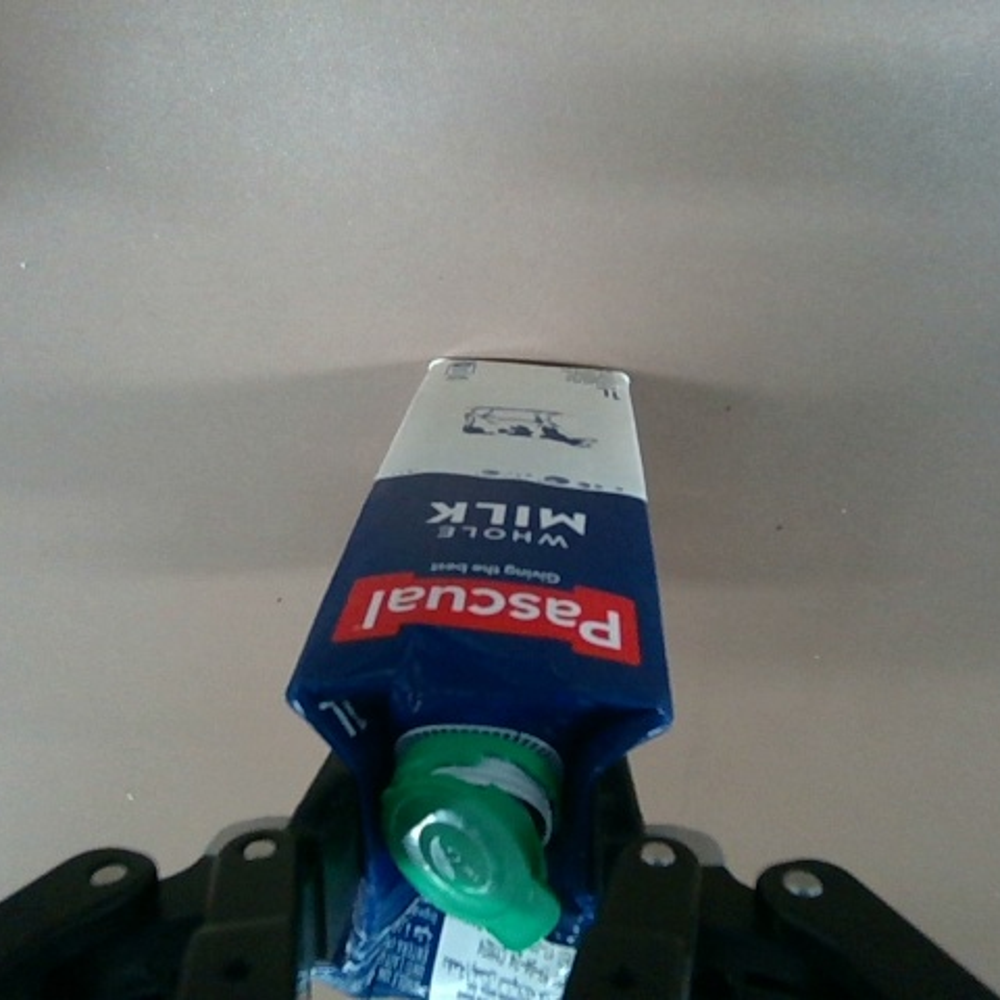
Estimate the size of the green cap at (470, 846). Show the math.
Actual size ≈ 3.1 cm
Edges: (470, 728), (470, 921)
Apparent size = 921 - 728 = 193 px
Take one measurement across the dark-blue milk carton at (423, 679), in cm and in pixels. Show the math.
Actual size ≈ 6.5 cm
Edges: (292, 679), (667, 679)
Apparent size = 667 - 292 = 375 px
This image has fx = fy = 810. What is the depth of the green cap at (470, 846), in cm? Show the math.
Distance from the camera = focal length * actual size / apparent size = 810 * 3.1 / 193 = 13.0 cm
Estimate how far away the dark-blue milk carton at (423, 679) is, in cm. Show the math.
Distance from the camera = focal length * actual size / apparent size = 810 * 6.5 / 375 = 14.0 cm
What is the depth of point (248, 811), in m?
0.414
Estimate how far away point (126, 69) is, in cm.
26.0
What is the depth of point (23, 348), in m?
0.304
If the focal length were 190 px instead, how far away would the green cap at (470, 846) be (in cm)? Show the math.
Distance from the camera = focal length * actual size / apparent size = 190 * 3.1 / 193 = 3.1 cm
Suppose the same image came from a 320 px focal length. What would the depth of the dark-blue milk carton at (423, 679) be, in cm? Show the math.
Distance from the camera = focal length * actual size / apparent size = 320 * 6.5 / 375 = 5.5 cm
